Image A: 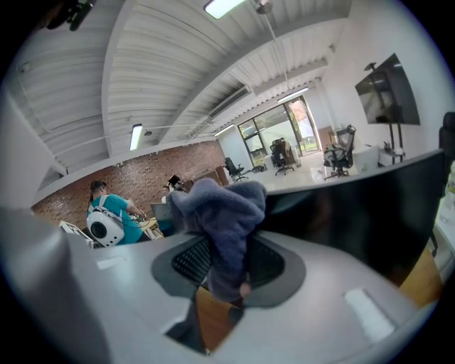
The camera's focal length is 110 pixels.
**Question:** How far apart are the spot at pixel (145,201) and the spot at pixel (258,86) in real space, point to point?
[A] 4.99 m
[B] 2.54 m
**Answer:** [A]

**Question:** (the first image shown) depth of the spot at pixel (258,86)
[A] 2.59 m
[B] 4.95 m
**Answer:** [A]

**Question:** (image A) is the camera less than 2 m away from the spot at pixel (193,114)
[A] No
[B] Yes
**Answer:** [A]

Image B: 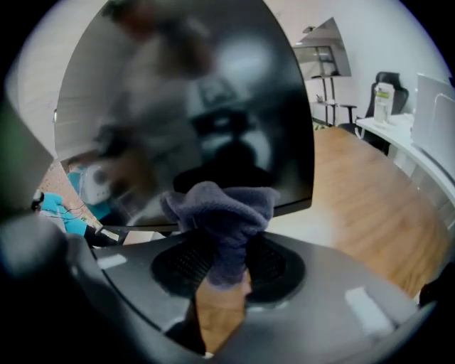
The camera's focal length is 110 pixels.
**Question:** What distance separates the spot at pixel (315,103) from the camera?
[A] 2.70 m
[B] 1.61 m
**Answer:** [B]

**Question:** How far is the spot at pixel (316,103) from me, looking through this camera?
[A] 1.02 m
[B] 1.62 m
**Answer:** [B]

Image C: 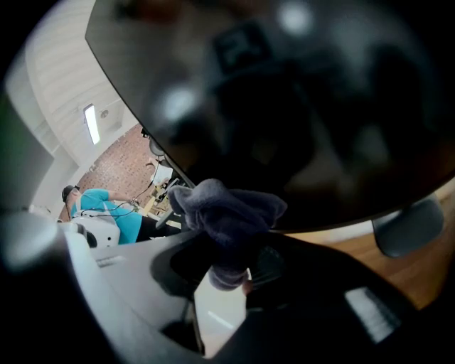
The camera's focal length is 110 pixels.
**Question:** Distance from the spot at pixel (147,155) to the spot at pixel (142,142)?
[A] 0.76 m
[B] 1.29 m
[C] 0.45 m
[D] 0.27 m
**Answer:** [C]

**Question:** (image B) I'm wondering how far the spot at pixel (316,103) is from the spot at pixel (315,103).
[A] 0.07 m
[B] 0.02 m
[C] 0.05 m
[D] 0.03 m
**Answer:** [D]

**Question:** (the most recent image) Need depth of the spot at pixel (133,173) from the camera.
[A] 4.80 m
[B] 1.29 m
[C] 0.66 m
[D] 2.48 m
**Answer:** [D]

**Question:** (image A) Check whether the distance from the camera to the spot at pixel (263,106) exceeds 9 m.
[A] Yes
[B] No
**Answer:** [B]

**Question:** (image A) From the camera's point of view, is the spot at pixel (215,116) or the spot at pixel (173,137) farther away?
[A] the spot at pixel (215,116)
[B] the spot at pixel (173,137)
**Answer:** [B]

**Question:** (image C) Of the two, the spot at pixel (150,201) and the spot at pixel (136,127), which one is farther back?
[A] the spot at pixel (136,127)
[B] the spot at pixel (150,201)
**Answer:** [A]

